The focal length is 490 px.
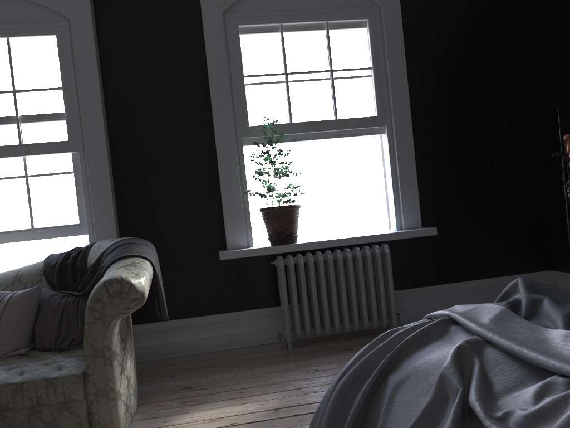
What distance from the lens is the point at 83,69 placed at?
13.8 ft

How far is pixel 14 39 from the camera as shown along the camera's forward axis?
419 cm

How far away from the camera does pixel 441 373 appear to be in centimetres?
155

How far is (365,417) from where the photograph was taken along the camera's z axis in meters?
1.89

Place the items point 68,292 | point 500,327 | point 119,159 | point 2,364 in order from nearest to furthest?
point 500,327 < point 2,364 < point 68,292 < point 119,159

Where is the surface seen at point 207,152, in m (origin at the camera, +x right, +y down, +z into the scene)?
(-0.71, -0.65, 4.51)

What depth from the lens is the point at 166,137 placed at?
14.6 ft

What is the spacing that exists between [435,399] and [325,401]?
0.68 m

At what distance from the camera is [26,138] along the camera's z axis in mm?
4209

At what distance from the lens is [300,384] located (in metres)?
3.43

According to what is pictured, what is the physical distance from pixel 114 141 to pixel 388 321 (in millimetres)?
2934

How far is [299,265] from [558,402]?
10.1 ft

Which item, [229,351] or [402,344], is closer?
[402,344]

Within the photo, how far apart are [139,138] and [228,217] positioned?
3.48 ft

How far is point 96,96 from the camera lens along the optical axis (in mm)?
4230

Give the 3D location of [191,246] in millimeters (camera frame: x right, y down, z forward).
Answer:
(-850, 207, 4502)

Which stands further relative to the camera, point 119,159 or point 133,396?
point 119,159

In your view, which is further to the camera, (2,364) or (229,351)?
(229,351)

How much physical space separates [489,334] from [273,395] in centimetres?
189

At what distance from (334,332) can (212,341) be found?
1112 mm

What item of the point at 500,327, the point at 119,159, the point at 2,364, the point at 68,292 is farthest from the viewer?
the point at 119,159

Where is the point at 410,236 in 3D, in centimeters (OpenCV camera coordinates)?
(114, 12, 449)

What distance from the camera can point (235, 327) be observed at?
455cm
